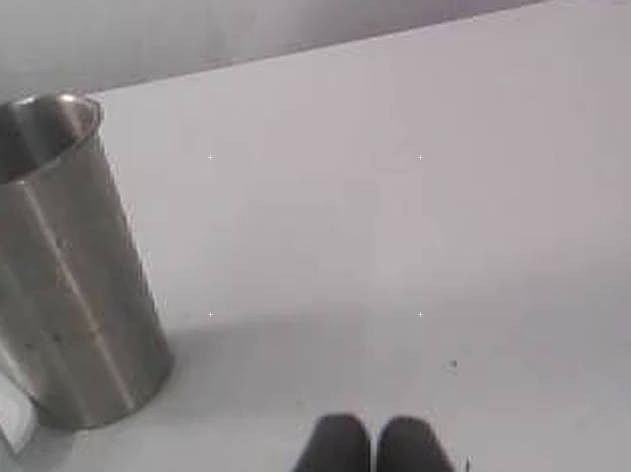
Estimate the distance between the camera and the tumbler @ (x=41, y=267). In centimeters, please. approximately 41.1 cm
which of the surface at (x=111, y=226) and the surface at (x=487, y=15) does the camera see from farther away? the surface at (x=487, y=15)
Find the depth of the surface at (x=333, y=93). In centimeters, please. approximately 75.4 cm
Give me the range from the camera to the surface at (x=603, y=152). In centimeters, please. approximately 56.2 cm
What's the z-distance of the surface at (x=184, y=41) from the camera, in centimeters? approximately 90.6 cm
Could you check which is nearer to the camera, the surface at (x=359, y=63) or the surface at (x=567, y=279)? the surface at (x=567, y=279)
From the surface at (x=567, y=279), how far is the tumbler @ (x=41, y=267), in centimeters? approximately 23.9 cm
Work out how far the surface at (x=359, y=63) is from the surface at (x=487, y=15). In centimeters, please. approximately 13.5 cm
